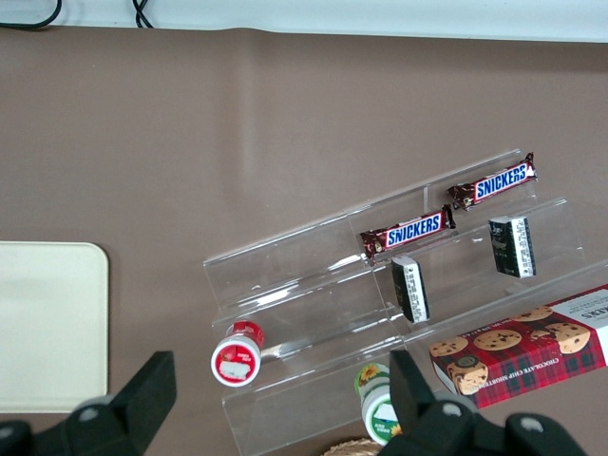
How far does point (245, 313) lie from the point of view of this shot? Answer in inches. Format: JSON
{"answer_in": 22.4}

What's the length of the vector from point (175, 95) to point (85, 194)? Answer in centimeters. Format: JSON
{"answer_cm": 20.0}

